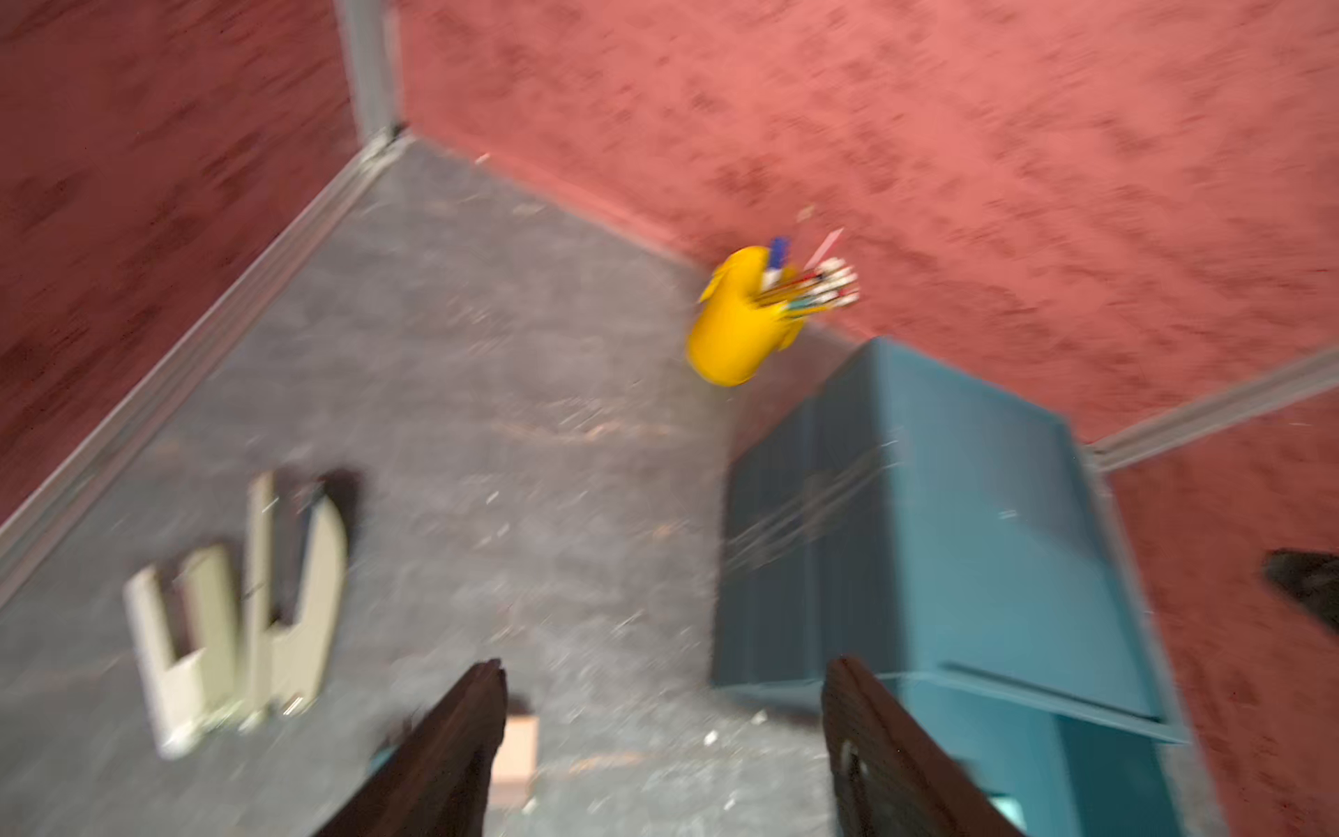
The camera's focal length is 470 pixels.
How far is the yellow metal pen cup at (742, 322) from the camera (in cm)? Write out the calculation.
Real span ~ 9.5 cm
Edge pixels: (709, 283), (769, 353)
Apparent span = sqrt((769 - 709)**2 + (353 - 283)**2) = 92 px
Depth = focal length * real span / apparent span = 470 * 9.5 / 92 = 48.5 cm
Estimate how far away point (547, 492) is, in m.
0.427
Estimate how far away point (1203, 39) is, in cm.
39.7
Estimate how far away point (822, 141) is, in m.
0.520
